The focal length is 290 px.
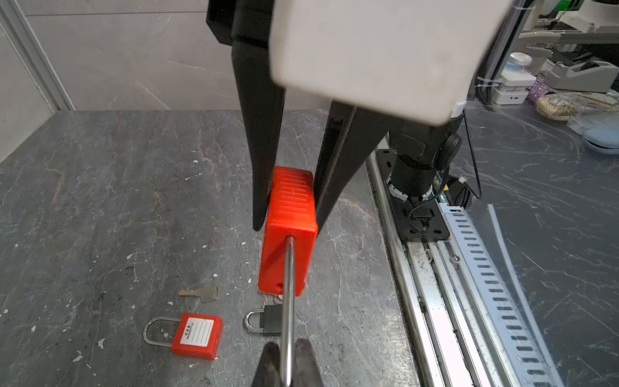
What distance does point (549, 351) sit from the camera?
33.5cm

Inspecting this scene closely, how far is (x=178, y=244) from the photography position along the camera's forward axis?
410mm

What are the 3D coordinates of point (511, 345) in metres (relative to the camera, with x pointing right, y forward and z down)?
(0.222, 0.338, 0.158)

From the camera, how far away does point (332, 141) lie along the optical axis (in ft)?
0.412

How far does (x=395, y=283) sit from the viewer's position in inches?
15.58

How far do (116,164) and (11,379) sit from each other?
1.144ft

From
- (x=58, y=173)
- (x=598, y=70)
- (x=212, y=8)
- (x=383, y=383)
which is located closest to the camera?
(x=212, y=8)

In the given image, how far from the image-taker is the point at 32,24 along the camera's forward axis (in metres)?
0.587

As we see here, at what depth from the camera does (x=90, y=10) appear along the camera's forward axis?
58.3 centimetres

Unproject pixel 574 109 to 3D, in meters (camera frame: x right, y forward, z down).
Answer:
(0.545, 0.647, -0.162)

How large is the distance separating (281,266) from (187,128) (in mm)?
585

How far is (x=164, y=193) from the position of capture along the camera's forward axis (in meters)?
0.481

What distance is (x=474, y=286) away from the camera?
0.386m

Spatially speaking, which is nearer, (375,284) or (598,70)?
(375,284)

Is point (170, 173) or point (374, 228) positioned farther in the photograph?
point (170, 173)

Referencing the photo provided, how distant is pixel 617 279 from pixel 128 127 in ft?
2.819

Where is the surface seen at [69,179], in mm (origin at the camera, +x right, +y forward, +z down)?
(-440, 498, -24)

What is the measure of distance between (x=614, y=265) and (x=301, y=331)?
0.423 metres

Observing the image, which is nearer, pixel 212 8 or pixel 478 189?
pixel 212 8

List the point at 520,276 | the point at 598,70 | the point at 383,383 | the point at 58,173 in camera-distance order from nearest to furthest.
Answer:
the point at 383,383
the point at 520,276
the point at 58,173
the point at 598,70

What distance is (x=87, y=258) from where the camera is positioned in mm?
386

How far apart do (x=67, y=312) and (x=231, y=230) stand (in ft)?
0.732

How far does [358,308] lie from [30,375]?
0.370 metres
